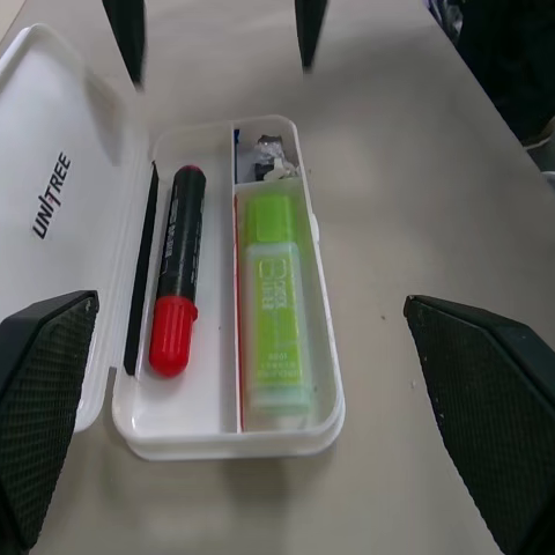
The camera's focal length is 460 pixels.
Q1. How wide do my fingers need to spread to hold the red marker near column 175, row 312 (centimetres)? Answer in a sentence.
A1. Edge to edge, the red marker near column 175, row 312 spans 1.6 centimetres.

